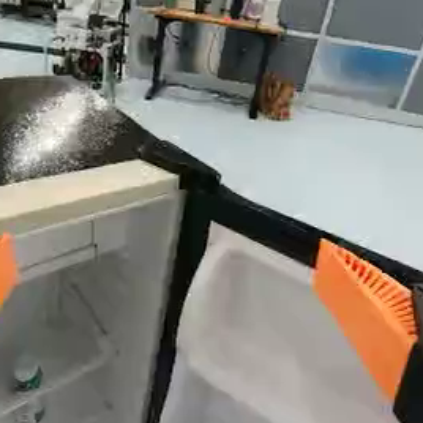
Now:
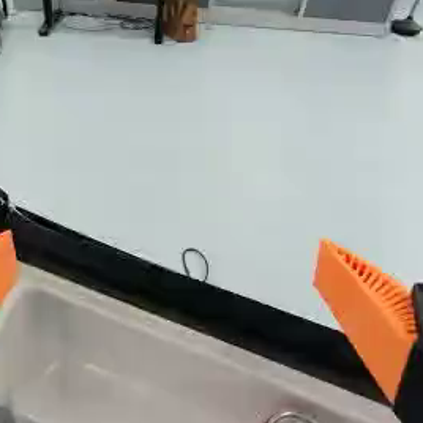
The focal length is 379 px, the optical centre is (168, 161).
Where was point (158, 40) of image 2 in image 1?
[253, 115]
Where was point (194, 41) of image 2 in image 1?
[288, 120]
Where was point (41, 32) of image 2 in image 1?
[147, 96]
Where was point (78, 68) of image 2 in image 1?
[177, 131]
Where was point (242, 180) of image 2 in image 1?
hidden
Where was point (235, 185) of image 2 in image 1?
hidden
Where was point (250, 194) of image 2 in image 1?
hidden
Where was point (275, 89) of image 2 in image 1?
[369, 175]
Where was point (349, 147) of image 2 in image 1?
out of view
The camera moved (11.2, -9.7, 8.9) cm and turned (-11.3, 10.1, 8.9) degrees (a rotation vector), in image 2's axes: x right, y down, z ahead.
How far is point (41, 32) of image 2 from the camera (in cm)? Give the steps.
In image 1: (147, 96)
Lens distortion: small
Corrected for the turn = (147, 96) rotated by (11.3, -10.1, -8.9) degrees = (59, 22)
Parallax in x = 59 − 41 = 18 px
Pixels from centre = 59 − 168 = -109 px
Depth = (focal length × move right − pixels from centre × move ahead) / parallax = (379 × 11.2 − (-109) × 8.9) / 18 = (4244.8 − (-970.1)) / 18 = 5214.9 / 18 = 289.7 cm
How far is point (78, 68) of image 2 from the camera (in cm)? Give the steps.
In image 1: (177, 131)
Lens distortion: small
Corrected for the turn = (177, 131) rotated by (11.3, -10.1, -8.9) degrees = (98, 57)
Parallax in x = 98 − 78 = 20 px
Pixels from centre = 98 − 168 = -70 px
Depth = (focal length × move right − pixels from centre × move ahead) / parallax = (379 × 11.2 − (-70) × 8.9) / 20 = (4244.8 − (-623)) / 20 = 4867.8 / 20 = 243.4 cm
